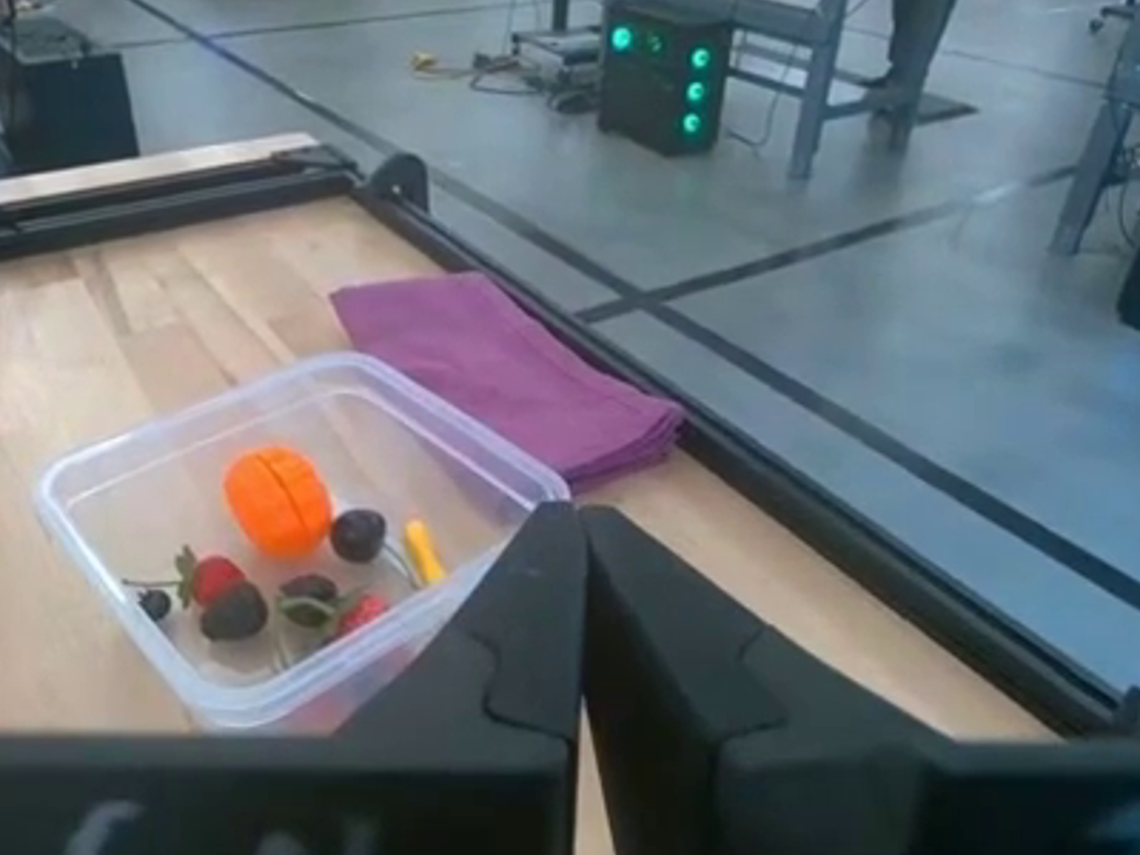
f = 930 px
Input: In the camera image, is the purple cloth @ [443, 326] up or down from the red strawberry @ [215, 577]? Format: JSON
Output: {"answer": "up"}
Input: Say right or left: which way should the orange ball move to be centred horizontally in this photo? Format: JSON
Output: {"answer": "right"}
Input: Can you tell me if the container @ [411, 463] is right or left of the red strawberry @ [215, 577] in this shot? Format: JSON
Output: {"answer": "right"}
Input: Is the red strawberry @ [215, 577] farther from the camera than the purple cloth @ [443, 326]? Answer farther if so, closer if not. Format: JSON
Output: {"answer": "closer"}
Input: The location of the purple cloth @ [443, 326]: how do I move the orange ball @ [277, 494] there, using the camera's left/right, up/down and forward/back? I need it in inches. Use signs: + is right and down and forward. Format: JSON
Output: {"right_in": 2.5, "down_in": -3.5, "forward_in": 7.4}
